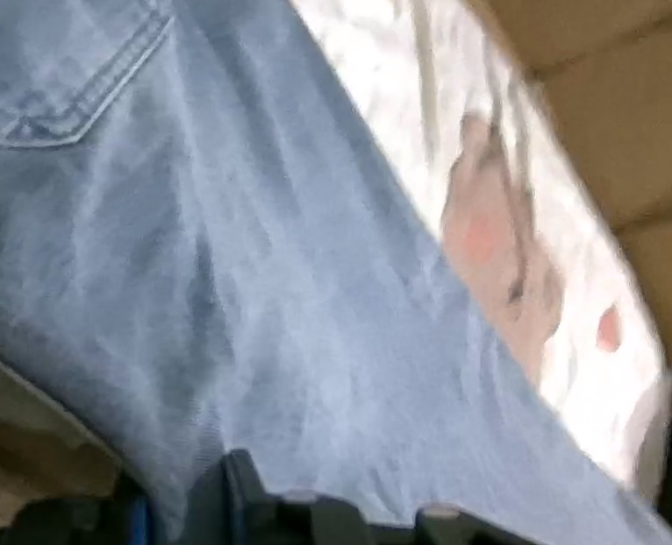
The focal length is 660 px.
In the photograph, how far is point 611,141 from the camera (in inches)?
30.01

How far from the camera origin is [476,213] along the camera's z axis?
0.486m

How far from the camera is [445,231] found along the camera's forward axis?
17.77 inches

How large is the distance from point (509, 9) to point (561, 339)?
14.19 inches

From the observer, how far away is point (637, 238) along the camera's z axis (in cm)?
77.7

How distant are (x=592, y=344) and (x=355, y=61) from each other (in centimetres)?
38.8

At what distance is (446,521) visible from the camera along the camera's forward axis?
0.095 m

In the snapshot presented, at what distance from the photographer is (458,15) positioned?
52.2cm

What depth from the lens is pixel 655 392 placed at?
0.784 meters

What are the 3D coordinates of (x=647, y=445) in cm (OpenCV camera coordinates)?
(40.0, 20.7, 74.3)

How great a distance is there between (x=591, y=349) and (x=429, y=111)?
0.315m

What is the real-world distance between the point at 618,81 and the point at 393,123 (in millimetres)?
422

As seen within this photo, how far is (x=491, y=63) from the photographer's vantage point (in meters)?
0.546

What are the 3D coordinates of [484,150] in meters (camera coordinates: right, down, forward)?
(0.120, -0.095, 0.510)

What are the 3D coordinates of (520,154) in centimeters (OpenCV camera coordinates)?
(16.4, -10.1, 55.7)

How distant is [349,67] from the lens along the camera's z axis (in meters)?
0.399
